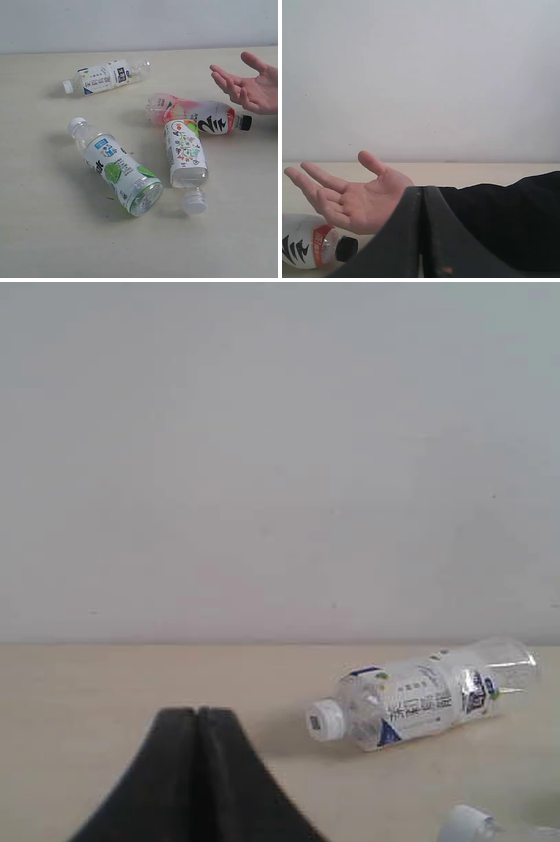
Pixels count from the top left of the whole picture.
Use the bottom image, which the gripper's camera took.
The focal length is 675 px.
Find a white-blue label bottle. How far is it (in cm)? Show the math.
Pixel: (427, 692)
Opposite edges: (412, 659), (433, 733)
Size in pixels = sqrt((433 - 412)^2 + (733 - 659)^2) = 77 px
Real size: about 5.9 cm
Depth = focal length * real size / size in pixels = 675 * 5.9 / 77 = 51.7 cm
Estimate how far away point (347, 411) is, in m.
0.641
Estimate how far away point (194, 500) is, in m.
0.659
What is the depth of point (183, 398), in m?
0.621
